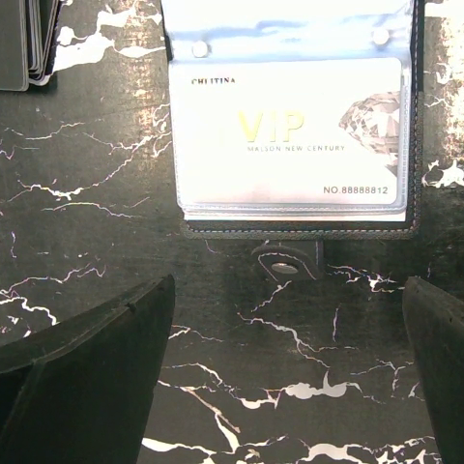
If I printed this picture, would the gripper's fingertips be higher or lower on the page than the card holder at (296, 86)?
lower
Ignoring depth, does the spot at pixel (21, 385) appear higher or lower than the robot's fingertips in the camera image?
lower
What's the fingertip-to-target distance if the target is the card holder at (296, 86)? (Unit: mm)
76
